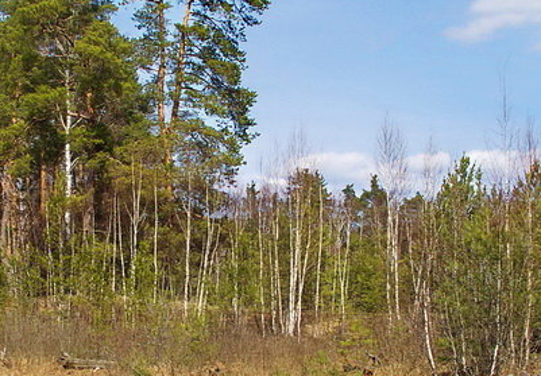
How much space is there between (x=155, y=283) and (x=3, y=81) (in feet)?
38.5

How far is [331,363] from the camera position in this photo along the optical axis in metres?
22.9

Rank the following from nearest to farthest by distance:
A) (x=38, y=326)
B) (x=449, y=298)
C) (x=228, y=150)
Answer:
(x=449, y=298), (x=38, y=326), (x=228, y=150)

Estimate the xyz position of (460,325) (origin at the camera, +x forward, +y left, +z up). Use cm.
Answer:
(2082, -440, -321)

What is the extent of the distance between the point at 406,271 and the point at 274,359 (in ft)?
24.3

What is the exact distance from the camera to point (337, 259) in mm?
33621

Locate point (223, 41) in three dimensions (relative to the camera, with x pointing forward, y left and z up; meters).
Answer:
(34.73, 1.85, 5.64)

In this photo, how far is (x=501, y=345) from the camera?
2104 centimetres

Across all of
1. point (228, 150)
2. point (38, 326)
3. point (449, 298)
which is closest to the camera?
point (449, 298)

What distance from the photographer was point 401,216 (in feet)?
132

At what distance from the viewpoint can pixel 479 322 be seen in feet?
68.5

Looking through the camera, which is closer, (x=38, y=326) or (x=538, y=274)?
(x=538, y=274)

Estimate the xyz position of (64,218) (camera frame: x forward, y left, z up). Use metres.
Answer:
(31.53, 7.39, -1.12)

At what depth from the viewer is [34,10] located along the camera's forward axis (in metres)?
31.7

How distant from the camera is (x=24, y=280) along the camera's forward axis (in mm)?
29802

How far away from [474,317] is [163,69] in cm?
1768

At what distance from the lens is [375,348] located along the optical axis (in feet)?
76.8

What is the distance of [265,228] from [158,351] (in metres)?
13.0

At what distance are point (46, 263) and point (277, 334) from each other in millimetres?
8775

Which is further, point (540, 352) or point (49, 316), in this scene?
point (49, 316)

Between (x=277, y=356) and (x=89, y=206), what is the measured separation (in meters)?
13.1

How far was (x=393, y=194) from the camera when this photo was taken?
104 feet

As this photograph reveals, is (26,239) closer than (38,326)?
No
